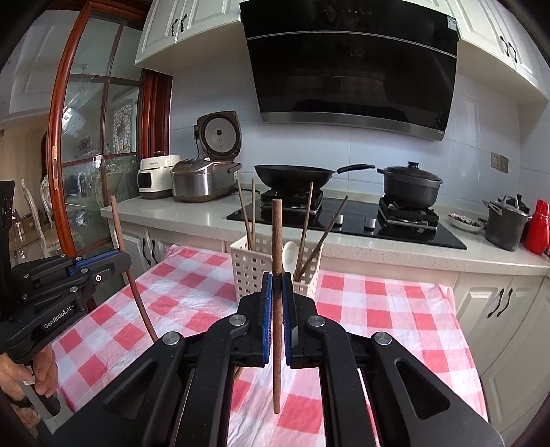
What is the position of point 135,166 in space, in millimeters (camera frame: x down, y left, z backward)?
(-464, 1068, -1308)

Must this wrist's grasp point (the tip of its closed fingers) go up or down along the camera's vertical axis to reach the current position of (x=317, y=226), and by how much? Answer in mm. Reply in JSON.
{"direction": "up", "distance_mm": 39}

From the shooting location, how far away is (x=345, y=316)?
0.397 m

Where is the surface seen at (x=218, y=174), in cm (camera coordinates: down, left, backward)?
(-23.5, 25.7, -90.8)

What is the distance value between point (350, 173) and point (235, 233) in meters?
0.704

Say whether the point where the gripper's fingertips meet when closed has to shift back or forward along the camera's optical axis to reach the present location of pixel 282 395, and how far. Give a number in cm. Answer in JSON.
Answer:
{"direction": "forward", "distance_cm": 10.5}

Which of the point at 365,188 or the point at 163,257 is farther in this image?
the point at 365,188

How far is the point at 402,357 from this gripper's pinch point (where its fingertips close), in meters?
0.088

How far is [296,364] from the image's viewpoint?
64 millimetres

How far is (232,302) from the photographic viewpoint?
0.437 m

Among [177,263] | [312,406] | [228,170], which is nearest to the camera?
[312,406]

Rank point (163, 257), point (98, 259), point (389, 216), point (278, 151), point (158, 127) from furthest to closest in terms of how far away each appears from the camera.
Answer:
point (158, 127) → point (278, 151) → point (163, 257) → point (389, 216) → point (98, 259)

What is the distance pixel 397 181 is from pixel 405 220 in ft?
0.466

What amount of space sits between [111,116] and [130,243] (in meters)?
0.852

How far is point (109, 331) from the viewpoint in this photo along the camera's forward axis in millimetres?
293

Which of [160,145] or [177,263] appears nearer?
[177,263]

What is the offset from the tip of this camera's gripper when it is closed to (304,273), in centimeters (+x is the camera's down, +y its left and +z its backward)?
(5.2, -5.2, -26.9)

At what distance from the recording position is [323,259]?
0.552 meters

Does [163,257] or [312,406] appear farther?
[163,257]

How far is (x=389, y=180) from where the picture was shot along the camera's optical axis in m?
0.666

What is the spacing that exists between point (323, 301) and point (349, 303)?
0.060 metres

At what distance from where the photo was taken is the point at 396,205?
659 mm

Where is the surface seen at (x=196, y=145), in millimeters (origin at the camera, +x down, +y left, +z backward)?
(-521, 509, -1217)

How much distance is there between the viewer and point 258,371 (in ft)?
0.905

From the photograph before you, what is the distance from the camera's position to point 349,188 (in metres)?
1.036

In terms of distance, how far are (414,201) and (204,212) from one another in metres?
0.747

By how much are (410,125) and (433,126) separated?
0.125 meters
